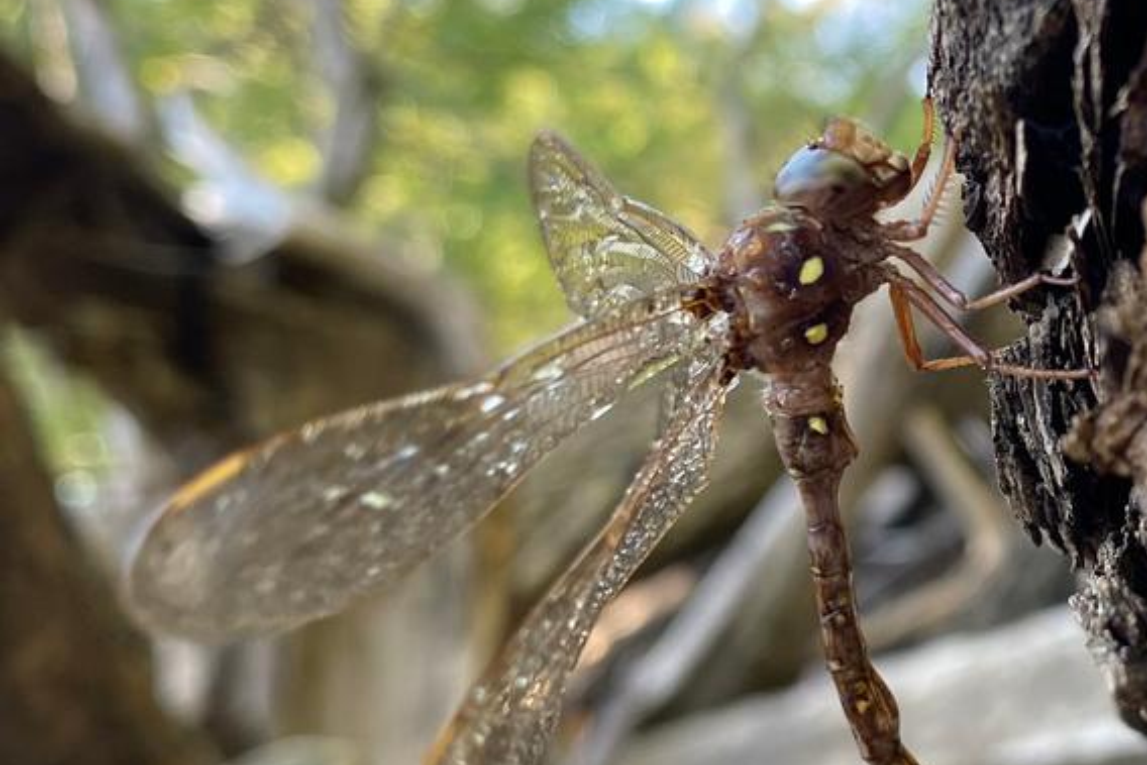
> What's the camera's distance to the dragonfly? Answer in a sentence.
Its depth is about 13.8 cm.
